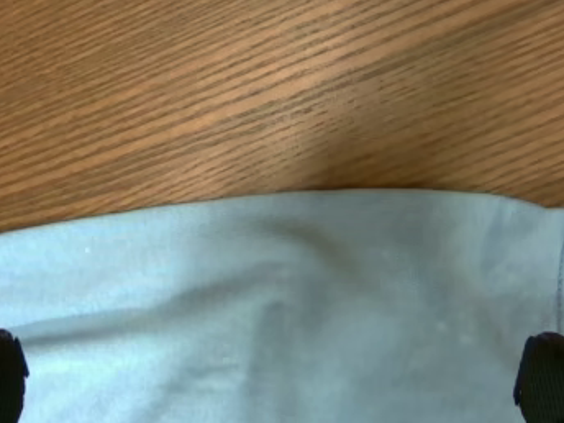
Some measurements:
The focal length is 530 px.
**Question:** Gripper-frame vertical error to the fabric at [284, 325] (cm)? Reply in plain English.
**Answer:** It's 8.4 centimeters down.

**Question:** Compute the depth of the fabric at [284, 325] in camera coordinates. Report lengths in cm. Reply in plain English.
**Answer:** Close to 22.6 centimeters.

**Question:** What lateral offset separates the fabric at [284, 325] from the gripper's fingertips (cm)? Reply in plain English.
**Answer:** My estimate is 0.5 centimeters to the right.

